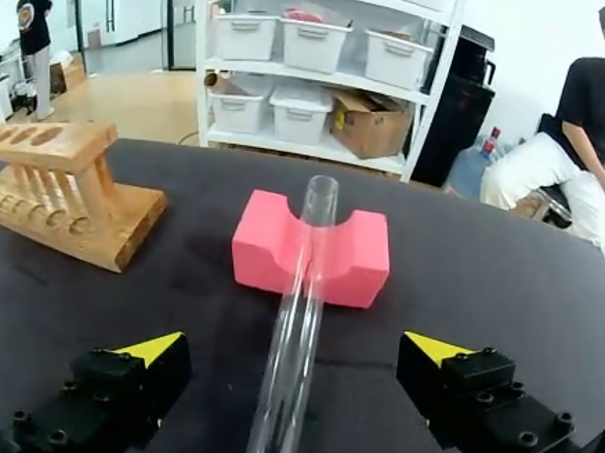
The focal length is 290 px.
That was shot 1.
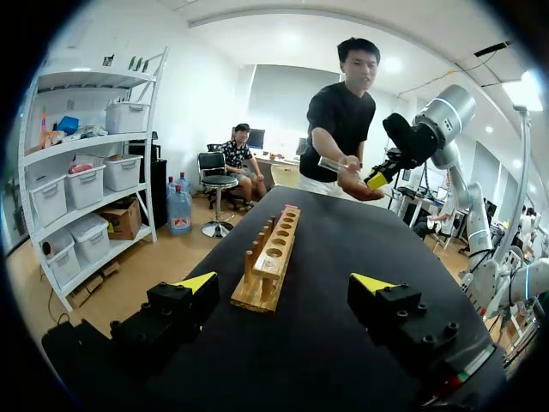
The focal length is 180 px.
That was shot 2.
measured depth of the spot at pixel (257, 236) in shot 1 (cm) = 15
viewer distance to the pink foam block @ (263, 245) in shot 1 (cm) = 14
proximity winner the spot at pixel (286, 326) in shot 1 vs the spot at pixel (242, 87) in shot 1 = spot at pixel (286, 326) in shot 1
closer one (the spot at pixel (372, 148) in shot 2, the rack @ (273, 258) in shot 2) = rack @ (273, 258) in shot 2
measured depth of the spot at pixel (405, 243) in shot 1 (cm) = 21
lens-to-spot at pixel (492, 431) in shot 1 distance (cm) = 4
